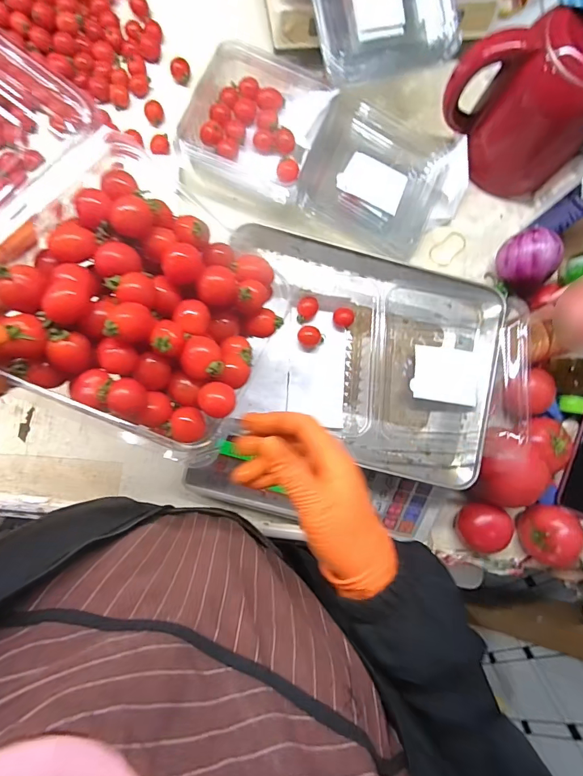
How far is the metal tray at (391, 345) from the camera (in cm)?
45.4
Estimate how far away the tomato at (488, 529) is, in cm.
52.0
